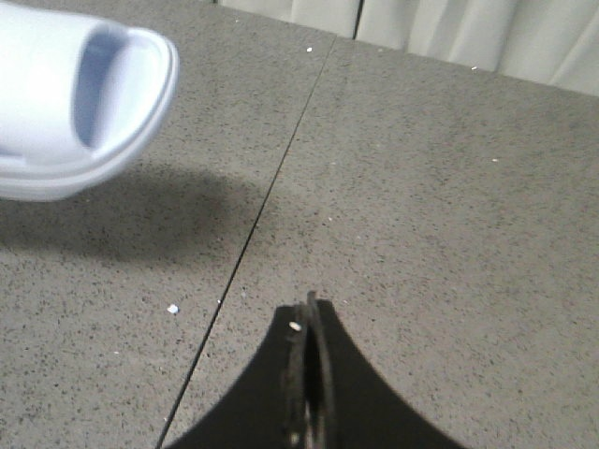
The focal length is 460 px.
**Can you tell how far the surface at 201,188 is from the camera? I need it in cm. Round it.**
44 centimeters.

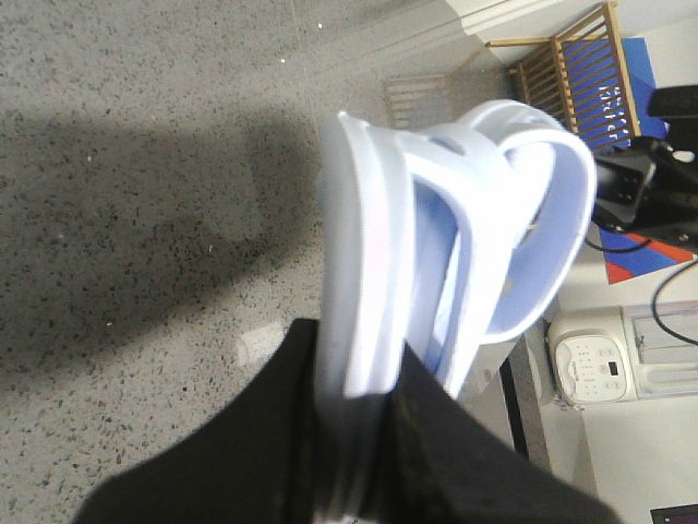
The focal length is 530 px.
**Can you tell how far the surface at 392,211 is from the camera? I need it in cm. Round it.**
10 centimeters.

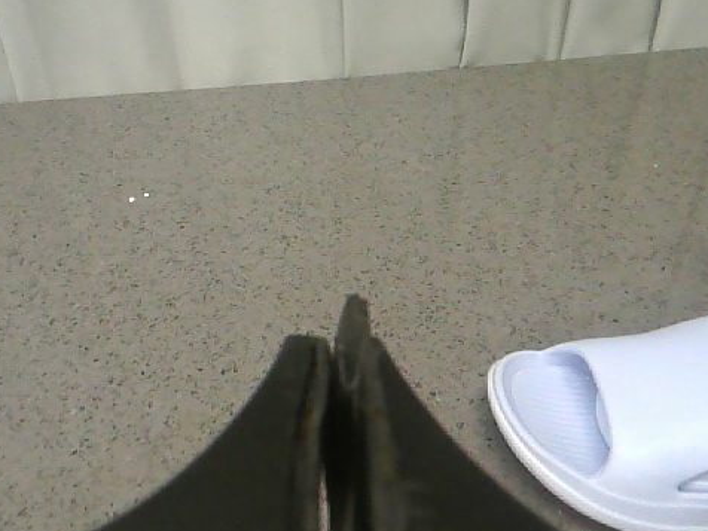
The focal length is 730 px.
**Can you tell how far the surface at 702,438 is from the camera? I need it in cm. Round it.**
34 centimeters.

